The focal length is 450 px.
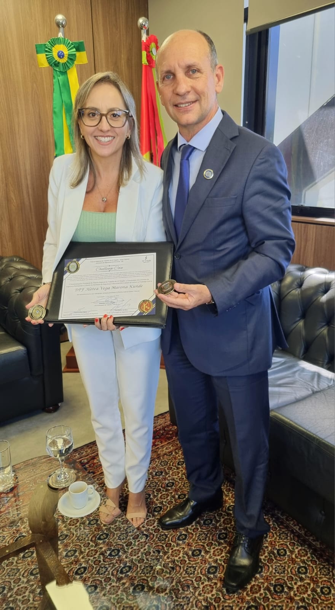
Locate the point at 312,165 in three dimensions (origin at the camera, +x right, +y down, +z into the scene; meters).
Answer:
(0.92, -0.88, 2.87)

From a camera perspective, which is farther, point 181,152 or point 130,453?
point 130,453

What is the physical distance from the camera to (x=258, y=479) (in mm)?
1483

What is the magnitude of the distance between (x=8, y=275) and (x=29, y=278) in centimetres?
21

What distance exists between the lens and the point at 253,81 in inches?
118

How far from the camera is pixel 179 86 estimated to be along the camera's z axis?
1285mm

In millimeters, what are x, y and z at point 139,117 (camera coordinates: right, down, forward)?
(-240, -1605, 3889)

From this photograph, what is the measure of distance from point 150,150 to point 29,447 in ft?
6.52

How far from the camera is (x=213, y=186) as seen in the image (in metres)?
1.29

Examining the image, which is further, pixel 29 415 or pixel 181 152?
pixel 29 415

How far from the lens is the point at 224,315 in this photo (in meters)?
1.37

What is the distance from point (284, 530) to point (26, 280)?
181 centimetres

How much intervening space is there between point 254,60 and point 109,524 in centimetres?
286

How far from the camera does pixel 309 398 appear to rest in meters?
1.74

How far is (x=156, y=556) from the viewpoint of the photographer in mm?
1184

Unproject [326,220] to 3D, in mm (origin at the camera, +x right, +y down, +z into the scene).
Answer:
(882, -468, 2521)

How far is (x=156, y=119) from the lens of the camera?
9.77 ft

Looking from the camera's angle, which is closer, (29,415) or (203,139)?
(203,139)

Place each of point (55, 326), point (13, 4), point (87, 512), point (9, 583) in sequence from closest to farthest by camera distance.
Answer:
1. point (9, 583)
2. point (87, 512)
3. point (55, 326)
4. point (13, 4)

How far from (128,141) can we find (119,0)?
2568 mm

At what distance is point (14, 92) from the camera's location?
3.13m

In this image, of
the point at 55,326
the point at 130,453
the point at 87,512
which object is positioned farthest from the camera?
the point at 55,326

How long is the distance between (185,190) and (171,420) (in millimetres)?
1422
